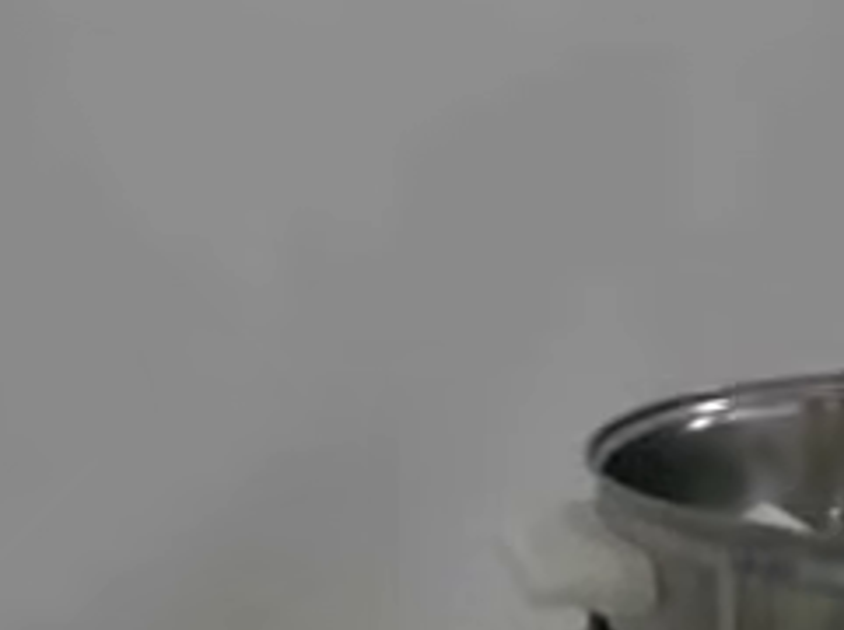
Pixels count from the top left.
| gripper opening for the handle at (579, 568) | 1.5 inches |
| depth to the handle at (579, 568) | 16.1 inches |
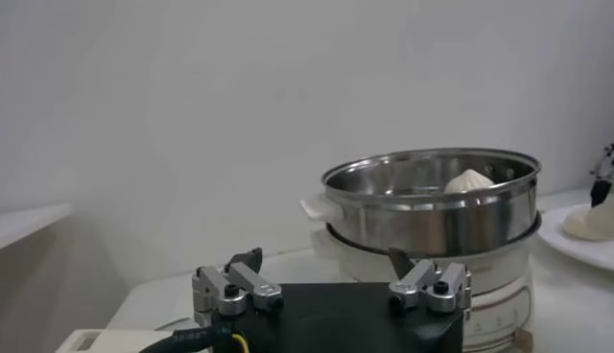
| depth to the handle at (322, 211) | 16.4 inches |
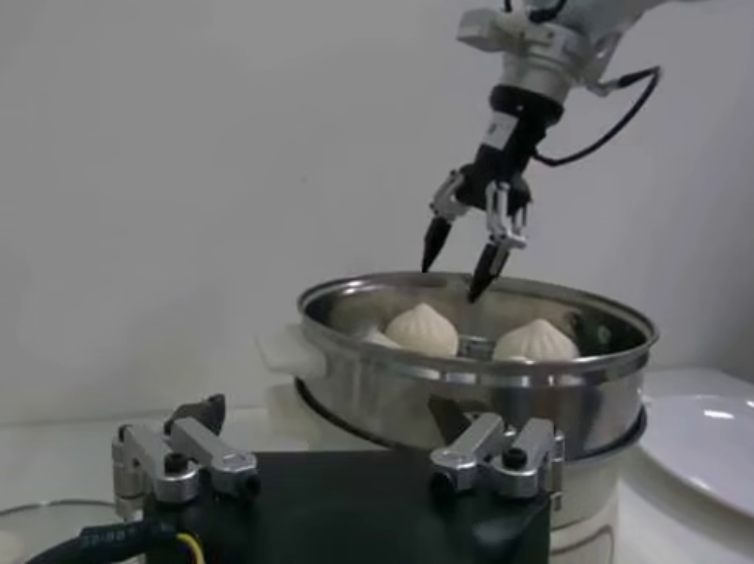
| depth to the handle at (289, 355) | 15.8 inches |
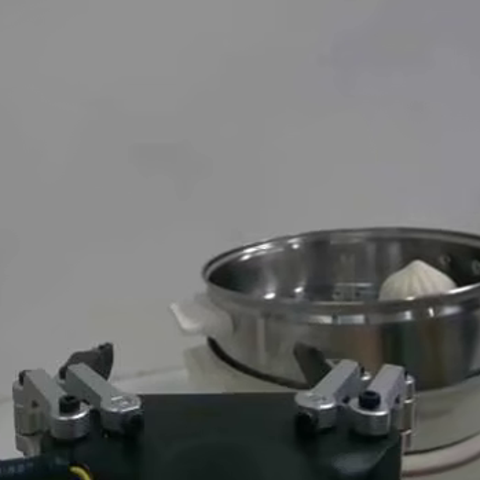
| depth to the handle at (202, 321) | 16.0 inches |
